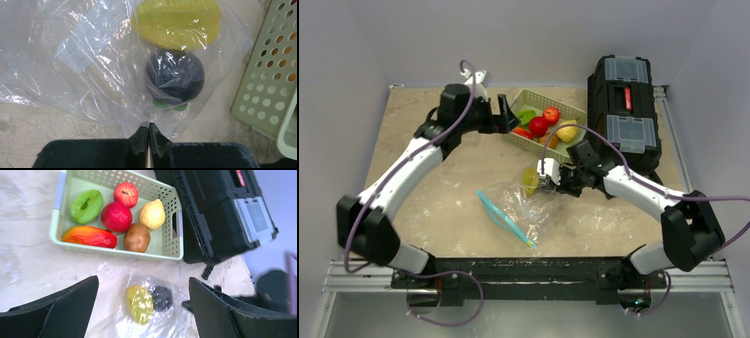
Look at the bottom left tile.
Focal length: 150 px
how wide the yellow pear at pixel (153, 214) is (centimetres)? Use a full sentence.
The span of the yellow pear at pixel (153, 214) from edge to edge is 7.3 cm.
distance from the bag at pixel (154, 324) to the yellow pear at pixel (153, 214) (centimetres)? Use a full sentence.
The vector from the bag at pixel (154, 324) to the yellow pear at pixel (153, 214) has a length of 29.2 cm.
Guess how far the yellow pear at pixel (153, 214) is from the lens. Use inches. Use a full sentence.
The range from the camera to the yellow pear at pixel (153, 214) is 15.6 in.
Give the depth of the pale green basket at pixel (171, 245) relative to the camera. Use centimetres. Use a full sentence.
Measured from the camera, the pale green basket at pixel (171, 245) is 42.4 cm away.
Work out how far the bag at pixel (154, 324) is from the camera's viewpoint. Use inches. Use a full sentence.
In camera coordinates, the bag at pixel (154, 324) has a depth of 15.9 in.
